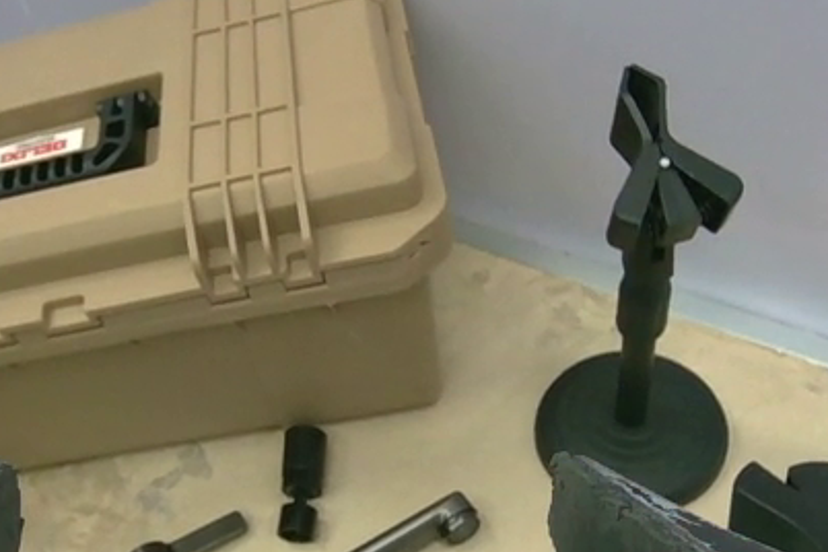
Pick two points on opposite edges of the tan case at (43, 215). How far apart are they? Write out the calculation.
True span ~ 26.6 cm
Endpoints: (13, 44), (87, 455)
Span in pixels = sqrt((87 - 13)**2 + (455 - 44)**2) = 418 px
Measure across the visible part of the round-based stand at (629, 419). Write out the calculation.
True span ~ 10.8 cm
Endpoints: (544, 395), (728, 447)
Span in pixels = sqrt((728 - 544)**2 + (447 - 395)**2) = 191 px
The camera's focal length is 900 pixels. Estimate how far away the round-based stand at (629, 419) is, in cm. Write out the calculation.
Depth = focal length * true span / span in pixels = 900 * 10.8 / 191 = 50.9 cm
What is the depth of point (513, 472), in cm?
54.5
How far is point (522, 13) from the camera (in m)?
0.518
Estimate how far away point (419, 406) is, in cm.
58.2
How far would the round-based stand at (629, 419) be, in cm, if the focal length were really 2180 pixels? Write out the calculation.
Depth = focal length * true span / span in pixels = 2180 * 10.8 / 191 = 123.3 cm
